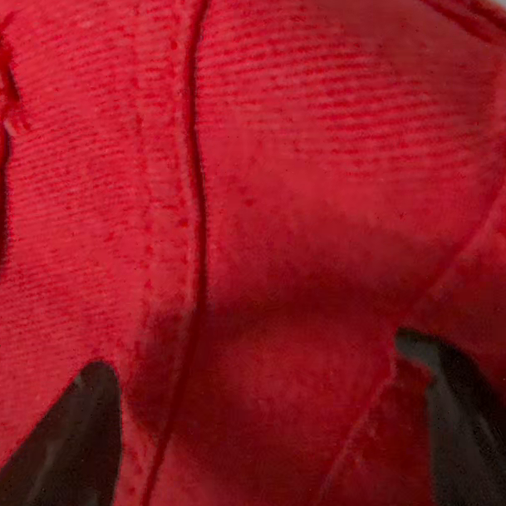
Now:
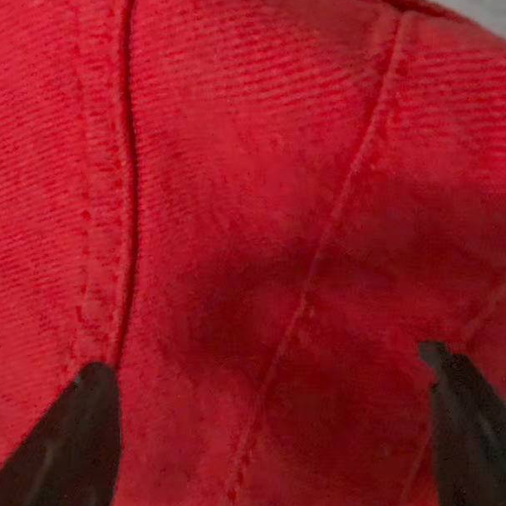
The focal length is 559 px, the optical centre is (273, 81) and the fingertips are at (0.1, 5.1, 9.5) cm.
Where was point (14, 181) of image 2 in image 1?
[66, 206]
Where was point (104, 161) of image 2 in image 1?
[167, 198]
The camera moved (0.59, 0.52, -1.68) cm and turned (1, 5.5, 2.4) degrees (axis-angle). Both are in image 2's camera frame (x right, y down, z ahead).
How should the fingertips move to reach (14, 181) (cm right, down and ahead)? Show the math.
Same point in image 1: (66, 206)
Lens distortion: small
Without the rotation = (66, 206) rotated by (-1, -5.5, -2.4) degrees = (7, 232)
Shift in y = 232 - 181 = 51 px
Pixels from centre = 232 - 81 = 151 px
Depth = (focal length × move down - pixels from centre × move ahead) / shift = (559 × 0.52 - 151 × (-1.68)) / 51 = (290.68 - (-253.68)) / 51 = 544.36 / 51 = 10.7 cm
Right of the camera = (x - centre x) × depth / focal length = (14 - 273) × 10.7 / 559 = -5.0 cm
Down from the camera = (y - centre y) × depth / focal length = (181 - 81) × 10.7 / 559 = 1.9 cm
Offset = (right, down, depth) - fingertips = (-5.0, 1.9, 10.7) - (0.1, 5.1, 9.5) = (-5.1, -3.2, 1.2) cm
Would the fingertips close on that exact spot? no
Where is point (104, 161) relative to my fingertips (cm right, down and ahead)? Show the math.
Same point in image 1: (167, 198)
Lens distortion: small
Without the rotation = (167, 198) rotated by (-1, -5.5, -2.4) degrees = (115, 217)
Shift in y = 217 - 161 = 56 px
Pixels from centre = 217 - 81 = 136 px
Depth = (focal length × move down - pixels from centre × move ahead) / shift = (559 × 0.52 - 136 × (-1.68)) / 56 = (290.68 - (-228.48)) / 56 = 519.16 / 56 = 9.3 cm
Right of the camera = (x - centre x) × depth / focal length = (104 - 273) × 9.3 / 559 = -2.8 cm
Down from the camera = (y - centre y) × depth / focal length = (161 - 81) × 9.3 / 559 = 1.3 cm
Offset = (right, down, depth) - fingertips = (-2.8, 1.3, 9.3) - (0.1, 5.1, 9.5) = (-2.9, -3.8, -0.2) cm
Would the fingertips close on that exact spot? no
